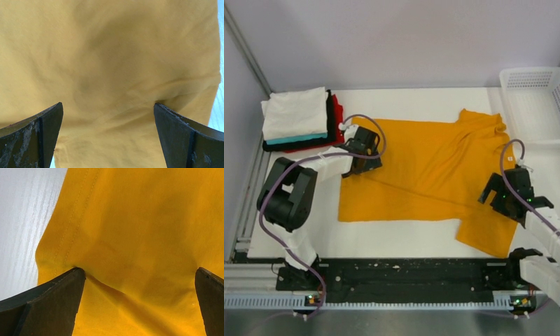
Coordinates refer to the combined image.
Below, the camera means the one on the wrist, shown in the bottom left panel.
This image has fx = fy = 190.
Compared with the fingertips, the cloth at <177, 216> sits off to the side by 3.0 cm to the right.
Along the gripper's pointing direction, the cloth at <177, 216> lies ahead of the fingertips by 2.9 cm.
